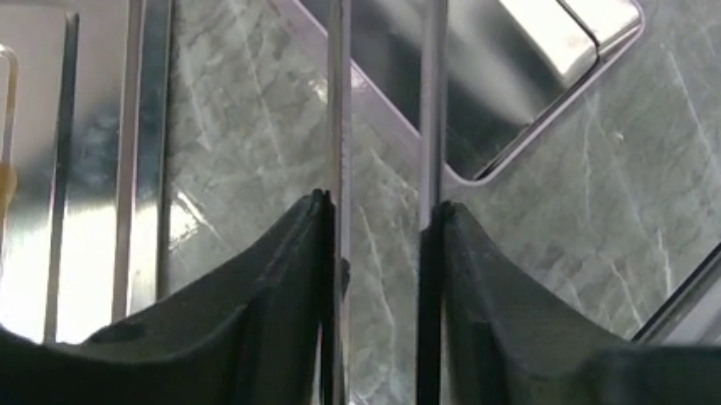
Input: Versus the open silver tin at pixel <542, 56>, is the ridged steel tray at pixel <78, 149> further right or further left in the image?
[1] left
[2] right
Output: [1] left
Input: In the displayed image, does the ridged steel tray at pixel <78, 149> lie down or up relative to the open silver tin at pixel <542, 56>?
[1] up
[2] down
Output: [2] down
